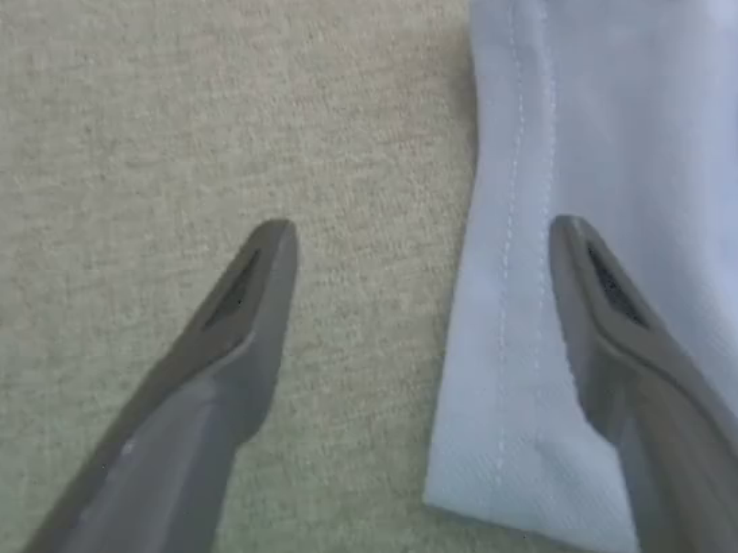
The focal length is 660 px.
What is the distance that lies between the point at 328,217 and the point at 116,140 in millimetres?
53

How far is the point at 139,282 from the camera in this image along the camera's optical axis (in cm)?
13.8

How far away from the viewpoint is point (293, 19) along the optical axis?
17.0 cm

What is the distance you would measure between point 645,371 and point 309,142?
0.097 m

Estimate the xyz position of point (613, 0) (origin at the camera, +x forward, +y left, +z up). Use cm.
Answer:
(12.5, -4.9, 5.6)

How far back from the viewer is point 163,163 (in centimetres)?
15.0

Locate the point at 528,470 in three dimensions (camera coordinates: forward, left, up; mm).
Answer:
(118, -28, -33)

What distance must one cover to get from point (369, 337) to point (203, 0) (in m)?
0.104

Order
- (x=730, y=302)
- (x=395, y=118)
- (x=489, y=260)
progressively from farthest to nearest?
1. (x=395, y=118)
2. (x=489, y=260)
3. (x=730, y=302)

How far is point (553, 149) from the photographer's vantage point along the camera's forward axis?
0.132 m

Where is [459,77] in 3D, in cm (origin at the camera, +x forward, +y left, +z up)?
(16.4, -2.3, 5.1)

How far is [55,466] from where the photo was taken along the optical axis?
0.408 ft

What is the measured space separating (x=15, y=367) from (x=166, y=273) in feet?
0.107

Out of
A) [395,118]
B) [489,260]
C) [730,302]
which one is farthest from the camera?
[395,118]

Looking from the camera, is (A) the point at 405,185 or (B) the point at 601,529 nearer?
(B) the point at 601,529

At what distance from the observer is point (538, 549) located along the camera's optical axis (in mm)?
125

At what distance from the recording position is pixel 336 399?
13.1cm

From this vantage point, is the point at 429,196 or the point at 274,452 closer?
the point at 274,452

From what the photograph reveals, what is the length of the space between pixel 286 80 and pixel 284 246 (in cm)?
7.3

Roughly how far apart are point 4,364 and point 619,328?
4.41 inches

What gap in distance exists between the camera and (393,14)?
17.3 centimetres

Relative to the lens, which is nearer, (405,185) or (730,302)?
(730,302)

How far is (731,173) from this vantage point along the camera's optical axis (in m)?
0.117
